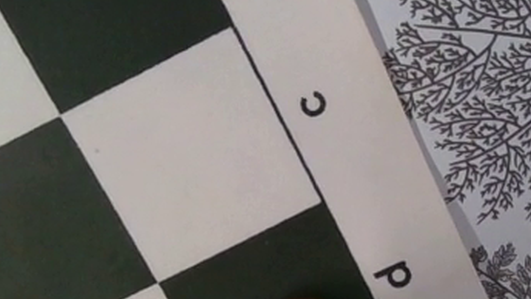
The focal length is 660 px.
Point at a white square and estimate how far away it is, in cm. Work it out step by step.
Position in the image: (183, 141)
Endpoints: (146, 71), (235, 242)
Size in the image = sqrt((235 - 146)^2 + (242 - 71)^2) = 193 px
True size ≈ 3.7 cm
Distance from the camera = focal length * true size / size in the image = 660 * 3.7 / 193 = 12.7 cm
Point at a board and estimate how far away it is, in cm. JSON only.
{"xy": [42, 142], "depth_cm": 12.5}
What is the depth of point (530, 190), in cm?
13.3
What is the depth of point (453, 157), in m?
0.131
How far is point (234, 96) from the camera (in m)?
0.125
